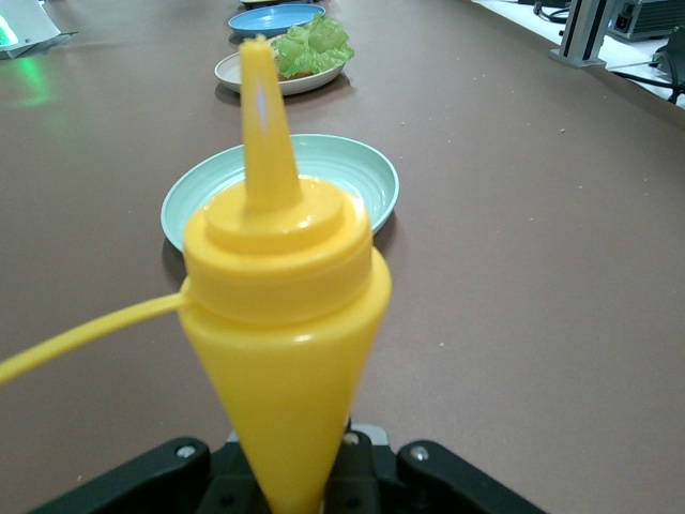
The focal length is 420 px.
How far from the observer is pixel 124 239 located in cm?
35.8

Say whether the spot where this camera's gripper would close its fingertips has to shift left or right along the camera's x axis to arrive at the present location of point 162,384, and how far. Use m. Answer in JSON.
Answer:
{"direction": "left", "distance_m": 0.098}

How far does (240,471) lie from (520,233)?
0.286 m

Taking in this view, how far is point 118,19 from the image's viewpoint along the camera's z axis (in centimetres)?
107.2

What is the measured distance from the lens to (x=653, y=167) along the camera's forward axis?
0.381m

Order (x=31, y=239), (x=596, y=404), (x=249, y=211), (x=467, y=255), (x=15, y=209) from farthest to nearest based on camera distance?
(x=15, y=209)
(x=31, y=239)
(x=467, y=255)
(x=596, y=404)
(x=249, y=211)

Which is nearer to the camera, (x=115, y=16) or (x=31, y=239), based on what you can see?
(x=31, y=239)

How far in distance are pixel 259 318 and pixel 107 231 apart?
363 millimetres

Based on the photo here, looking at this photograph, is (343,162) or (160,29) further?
(160,29)

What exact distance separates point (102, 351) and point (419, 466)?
0.242 metres

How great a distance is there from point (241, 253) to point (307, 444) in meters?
0.047

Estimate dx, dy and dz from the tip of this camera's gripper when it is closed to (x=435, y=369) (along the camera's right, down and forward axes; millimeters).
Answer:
(63, 5, 76)

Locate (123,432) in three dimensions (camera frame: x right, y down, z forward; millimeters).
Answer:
(-122, 95, 225)

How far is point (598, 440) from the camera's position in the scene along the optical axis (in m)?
0.203

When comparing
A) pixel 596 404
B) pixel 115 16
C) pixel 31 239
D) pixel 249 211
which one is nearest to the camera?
pixel 249 211

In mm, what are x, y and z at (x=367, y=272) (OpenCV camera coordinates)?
(4, 2, 73)

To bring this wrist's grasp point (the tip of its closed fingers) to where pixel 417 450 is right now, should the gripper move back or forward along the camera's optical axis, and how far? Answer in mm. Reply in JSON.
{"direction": "back", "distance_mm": 54}

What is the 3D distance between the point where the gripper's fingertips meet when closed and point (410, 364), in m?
0.093

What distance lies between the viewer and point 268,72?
6.3 centimetres

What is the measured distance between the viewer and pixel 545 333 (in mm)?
252

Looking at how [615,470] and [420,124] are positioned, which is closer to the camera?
[615,470]

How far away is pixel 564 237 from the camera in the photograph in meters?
0.317

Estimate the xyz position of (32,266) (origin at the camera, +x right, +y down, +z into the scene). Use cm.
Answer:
(-26.0, 0.6, 34.1)

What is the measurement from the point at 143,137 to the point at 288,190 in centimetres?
52.8

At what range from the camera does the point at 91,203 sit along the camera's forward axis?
1.335 ft

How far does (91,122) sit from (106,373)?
44.8cm

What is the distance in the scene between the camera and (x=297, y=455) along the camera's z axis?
0.090m
